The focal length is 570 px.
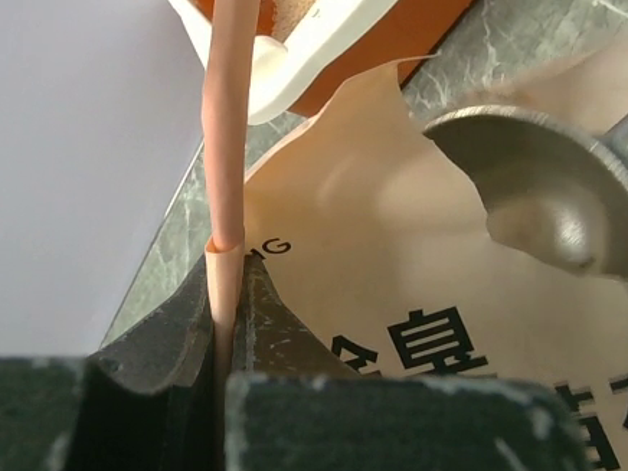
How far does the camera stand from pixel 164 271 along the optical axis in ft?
2.112

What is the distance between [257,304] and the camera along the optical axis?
104 millimetres

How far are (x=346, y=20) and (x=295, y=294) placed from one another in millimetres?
252

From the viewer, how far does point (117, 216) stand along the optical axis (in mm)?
696

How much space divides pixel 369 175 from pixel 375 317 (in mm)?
37

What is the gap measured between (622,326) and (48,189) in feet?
2.040

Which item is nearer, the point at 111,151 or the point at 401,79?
the point at 401,79

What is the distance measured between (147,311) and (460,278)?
545 millimetres

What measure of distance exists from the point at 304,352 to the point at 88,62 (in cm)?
62.4

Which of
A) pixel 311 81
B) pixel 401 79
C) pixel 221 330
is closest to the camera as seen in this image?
pixel 221 330

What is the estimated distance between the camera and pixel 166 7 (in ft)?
2.097

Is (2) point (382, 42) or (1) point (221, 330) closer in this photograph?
(1) point (221, 330)

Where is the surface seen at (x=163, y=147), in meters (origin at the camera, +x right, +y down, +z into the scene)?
(-0.192, -0.112, 0.699)

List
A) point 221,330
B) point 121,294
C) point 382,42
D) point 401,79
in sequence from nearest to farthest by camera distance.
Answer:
point 221,330, point 382,42, point 401,79, point 121,294

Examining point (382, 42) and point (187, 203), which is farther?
point (187, 203)

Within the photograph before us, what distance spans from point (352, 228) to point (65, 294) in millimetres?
638

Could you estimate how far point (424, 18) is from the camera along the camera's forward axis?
40.6cm

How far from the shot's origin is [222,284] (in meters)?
0.110

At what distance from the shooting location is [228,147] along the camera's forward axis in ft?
0.312

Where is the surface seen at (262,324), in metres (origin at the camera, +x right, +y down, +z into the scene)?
(-0.009, 0.015, 0.094)

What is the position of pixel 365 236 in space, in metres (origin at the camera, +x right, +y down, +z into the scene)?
(0.013, 0.000, 0.151)

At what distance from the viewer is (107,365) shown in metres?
0.072

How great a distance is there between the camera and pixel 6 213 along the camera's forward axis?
2.033 feet
